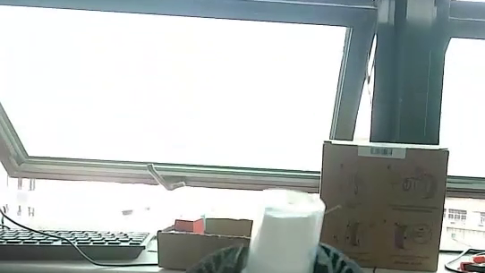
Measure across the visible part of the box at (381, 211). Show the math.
Real size ≈ 18.3 cm
Endpoints: (377, 266), (386, 143)
Apparent size = √((386 − 377)² + (266 − 143)²) = 123 px
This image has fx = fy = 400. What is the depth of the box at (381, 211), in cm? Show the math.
Depth = focal length × real size / apparent size = 400 × 18.3 / 123 = 59.5 cm
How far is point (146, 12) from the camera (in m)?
0.795
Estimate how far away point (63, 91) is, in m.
0.903
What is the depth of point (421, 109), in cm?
77.2
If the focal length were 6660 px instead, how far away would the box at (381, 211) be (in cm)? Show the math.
Depth = focal length × real size / apparent size = 6660 × 18.3 / 123 = 990.9 cm
